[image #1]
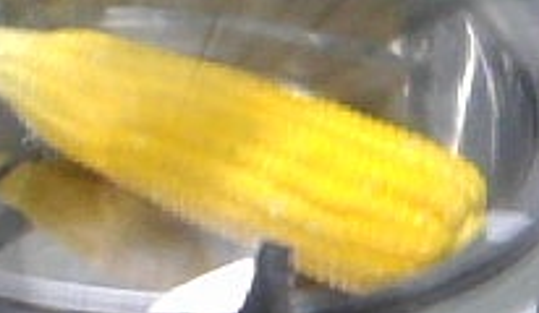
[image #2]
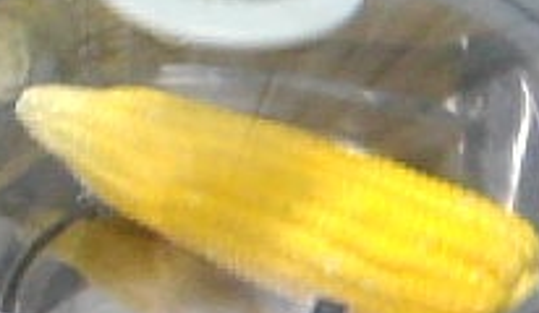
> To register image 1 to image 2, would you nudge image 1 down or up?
Down
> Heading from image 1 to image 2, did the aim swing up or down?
Up
